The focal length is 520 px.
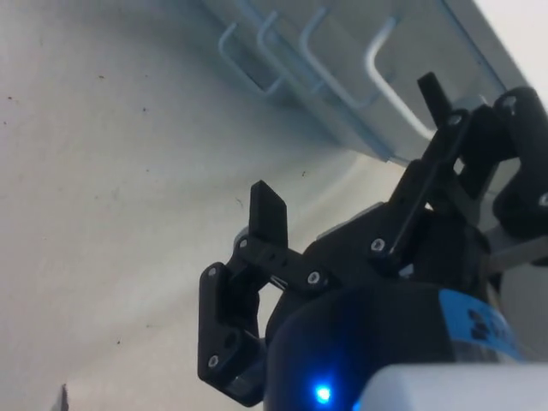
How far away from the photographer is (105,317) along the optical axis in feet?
1.807

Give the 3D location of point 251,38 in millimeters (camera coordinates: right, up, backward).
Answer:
(-22, 159, -472)

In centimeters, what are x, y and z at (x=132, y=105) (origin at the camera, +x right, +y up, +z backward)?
(-13.6, 10.4, -49.7)

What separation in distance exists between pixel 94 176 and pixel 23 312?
0.153 meters

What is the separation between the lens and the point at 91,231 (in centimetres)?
51.8

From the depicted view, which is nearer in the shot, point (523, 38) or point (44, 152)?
point (523, 38)

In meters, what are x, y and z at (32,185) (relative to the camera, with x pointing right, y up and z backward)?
(-0.225, 0.027, -0.485)

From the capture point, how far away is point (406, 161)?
0.491 m

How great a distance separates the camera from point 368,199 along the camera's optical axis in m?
0.632

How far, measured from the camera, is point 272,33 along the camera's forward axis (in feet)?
1.345

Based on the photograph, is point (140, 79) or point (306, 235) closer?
point (140, 79)

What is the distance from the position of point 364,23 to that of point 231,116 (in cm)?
26.6

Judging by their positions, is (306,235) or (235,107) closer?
(235,107)

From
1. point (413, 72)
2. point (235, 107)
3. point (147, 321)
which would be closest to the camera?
point (413, 72)

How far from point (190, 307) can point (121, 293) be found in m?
0.079

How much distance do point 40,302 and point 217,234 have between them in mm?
189

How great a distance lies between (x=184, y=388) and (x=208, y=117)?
0.317 meters

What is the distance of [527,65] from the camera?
0.220 metres

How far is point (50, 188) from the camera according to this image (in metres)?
0.492

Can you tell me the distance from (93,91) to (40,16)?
0.240 ft

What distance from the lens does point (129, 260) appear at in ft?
1.779

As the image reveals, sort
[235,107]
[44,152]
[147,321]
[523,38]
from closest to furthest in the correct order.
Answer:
[523,38], [44,152], [235,107], [147,321]

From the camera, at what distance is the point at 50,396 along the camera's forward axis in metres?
0.555
